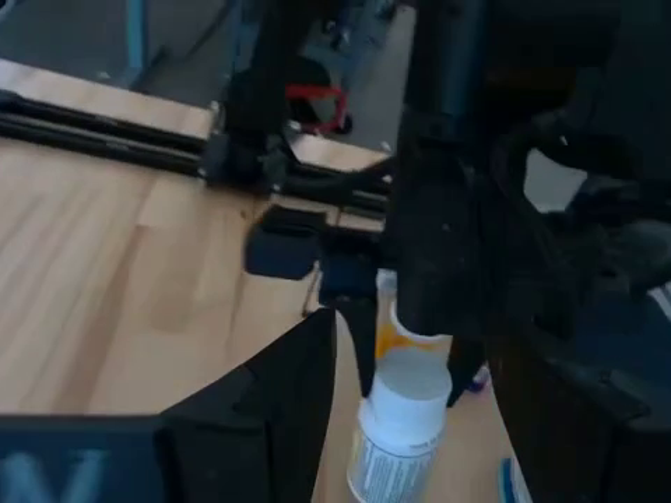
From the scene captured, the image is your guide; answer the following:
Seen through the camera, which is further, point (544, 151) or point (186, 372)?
point (186, 372)

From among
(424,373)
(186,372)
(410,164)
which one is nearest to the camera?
(410,164)

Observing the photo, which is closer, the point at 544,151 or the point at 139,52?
the point at 544,151

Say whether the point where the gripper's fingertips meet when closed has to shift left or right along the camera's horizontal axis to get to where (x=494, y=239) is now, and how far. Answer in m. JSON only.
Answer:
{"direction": "right", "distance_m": 0.038}

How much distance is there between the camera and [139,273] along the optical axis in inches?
22.15

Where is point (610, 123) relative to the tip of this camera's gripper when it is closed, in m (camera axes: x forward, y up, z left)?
(0.009, 0.055, -0.055)

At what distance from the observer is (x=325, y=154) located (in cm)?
83.2

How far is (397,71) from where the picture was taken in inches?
132.99

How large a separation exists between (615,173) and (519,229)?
0.042m

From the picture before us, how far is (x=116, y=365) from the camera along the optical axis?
1.565ft

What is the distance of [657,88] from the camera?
0.378ft

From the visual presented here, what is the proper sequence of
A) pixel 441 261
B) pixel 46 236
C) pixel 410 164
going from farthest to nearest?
pixel 46 236 > pixel 410 164 > pixel 441 261

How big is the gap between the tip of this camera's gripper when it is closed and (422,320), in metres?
0.059

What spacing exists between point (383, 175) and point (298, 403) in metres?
0.680

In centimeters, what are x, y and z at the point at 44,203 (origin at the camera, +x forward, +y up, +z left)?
(60.2, 6.1, 36.5)

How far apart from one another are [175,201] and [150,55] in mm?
2453

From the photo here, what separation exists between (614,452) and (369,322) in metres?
0.172

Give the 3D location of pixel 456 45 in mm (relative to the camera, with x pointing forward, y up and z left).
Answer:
(175, 81, -48)

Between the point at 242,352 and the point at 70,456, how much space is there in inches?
19.76

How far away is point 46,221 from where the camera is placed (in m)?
0.584

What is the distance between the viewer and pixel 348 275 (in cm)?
21.8

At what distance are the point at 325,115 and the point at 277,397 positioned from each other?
2.505 m

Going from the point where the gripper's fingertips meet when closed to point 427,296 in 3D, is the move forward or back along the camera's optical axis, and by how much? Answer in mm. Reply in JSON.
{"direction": "forward", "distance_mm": 53}

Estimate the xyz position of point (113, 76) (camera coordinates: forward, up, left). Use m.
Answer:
(2.515, 0.932, 1.169)

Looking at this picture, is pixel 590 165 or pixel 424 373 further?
pixel 424 373

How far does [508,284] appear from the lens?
149 millimetres

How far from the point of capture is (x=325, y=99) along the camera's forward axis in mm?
2416
